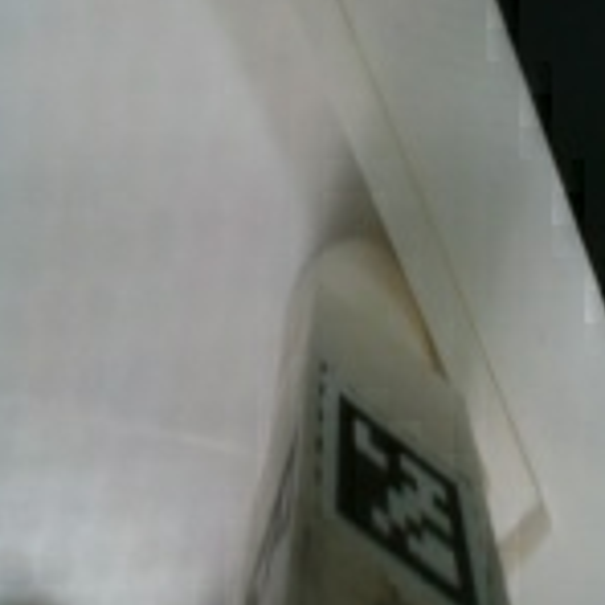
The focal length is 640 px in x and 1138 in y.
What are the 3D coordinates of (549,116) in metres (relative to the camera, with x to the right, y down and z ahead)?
(0.052, -0.022, 0.134)

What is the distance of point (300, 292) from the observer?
0.137 m

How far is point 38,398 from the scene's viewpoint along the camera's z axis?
152 millimetres

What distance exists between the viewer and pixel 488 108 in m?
0.107

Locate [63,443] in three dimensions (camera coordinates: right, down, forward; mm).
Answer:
(-54, 18, 154)

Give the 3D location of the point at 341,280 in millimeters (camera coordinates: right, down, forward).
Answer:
(8, -3, 131)

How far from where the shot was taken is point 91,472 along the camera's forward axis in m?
0.155

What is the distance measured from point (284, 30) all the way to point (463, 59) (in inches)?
1.63

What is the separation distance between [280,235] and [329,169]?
0.013 meters

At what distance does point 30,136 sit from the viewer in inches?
5.54

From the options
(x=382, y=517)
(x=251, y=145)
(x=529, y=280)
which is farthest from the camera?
(x=251, y=145)

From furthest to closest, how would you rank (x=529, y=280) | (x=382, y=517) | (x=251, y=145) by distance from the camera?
(x=251, y=145) → (x=529, y=280) → (x=382, y=517)

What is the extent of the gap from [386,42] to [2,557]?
11.6cm

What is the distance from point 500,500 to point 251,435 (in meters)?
0.058

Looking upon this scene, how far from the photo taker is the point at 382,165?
0.111 m

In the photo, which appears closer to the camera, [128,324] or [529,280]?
[529,280]

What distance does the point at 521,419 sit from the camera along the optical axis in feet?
0.386

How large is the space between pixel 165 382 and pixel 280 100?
1.77 inches

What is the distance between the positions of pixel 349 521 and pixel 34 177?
9.4 cm

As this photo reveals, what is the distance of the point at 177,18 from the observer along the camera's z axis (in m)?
0.134

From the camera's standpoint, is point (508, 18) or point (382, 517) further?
point (508, 18)

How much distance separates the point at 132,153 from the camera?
140 mm

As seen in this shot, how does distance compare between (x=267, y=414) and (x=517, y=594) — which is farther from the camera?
(x=267, y=414)
